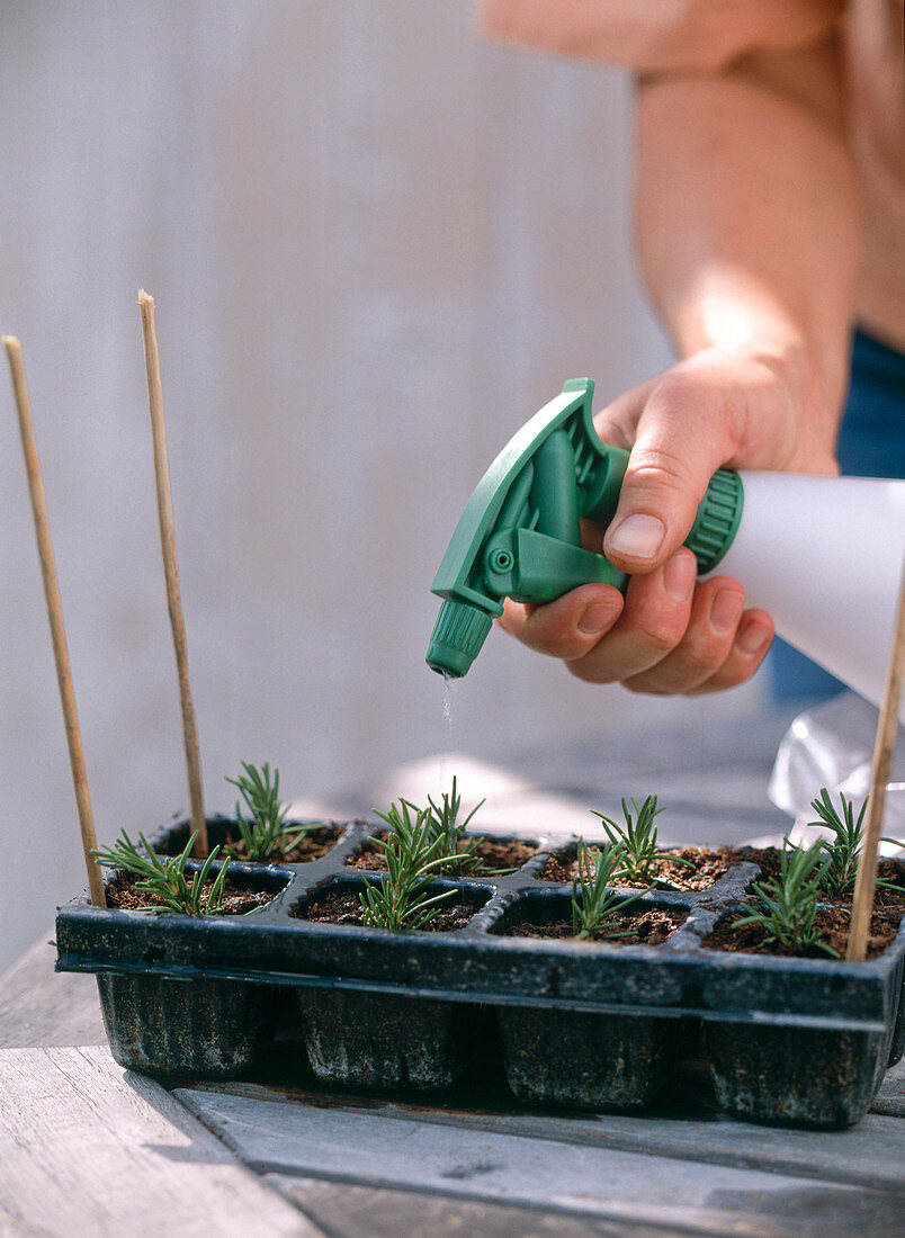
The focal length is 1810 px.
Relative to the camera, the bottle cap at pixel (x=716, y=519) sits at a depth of 24.1 inches.
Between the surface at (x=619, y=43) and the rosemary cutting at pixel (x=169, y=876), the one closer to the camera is the rosemary cutting at pixel (x=169, y=876).
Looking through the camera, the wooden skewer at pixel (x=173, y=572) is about 22.1 inches away.
